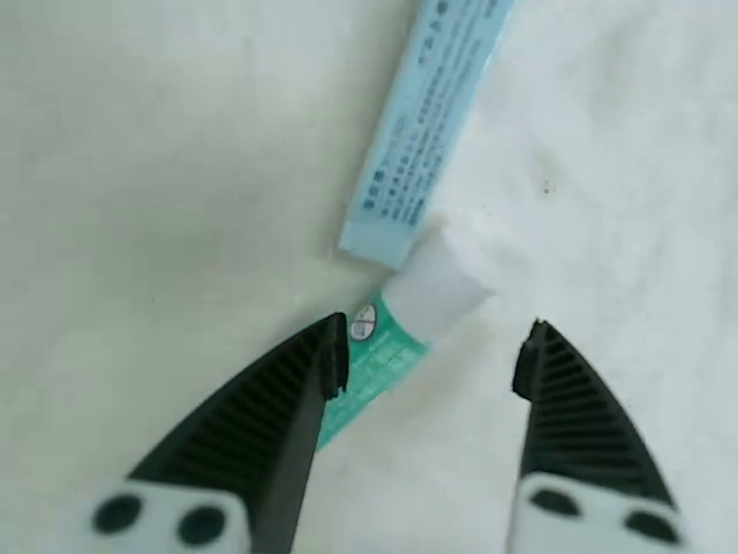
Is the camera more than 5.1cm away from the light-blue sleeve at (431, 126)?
Yep.
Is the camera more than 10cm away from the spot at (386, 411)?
Yep.
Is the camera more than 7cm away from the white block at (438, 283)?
Yep.
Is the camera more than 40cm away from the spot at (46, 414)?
Nope.
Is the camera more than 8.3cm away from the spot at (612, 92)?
Yep.
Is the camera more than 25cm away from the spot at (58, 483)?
Nope.
